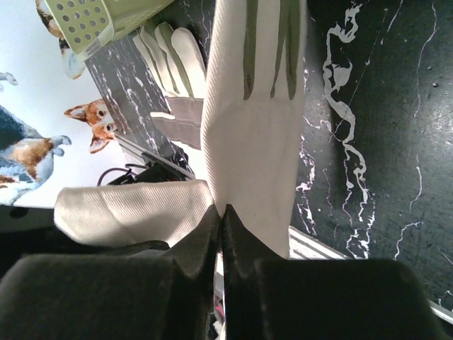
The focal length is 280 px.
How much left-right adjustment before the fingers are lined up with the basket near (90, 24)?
Approximately 20.3 centimetres left.
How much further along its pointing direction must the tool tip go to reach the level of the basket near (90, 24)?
35.3 centimetres forward.
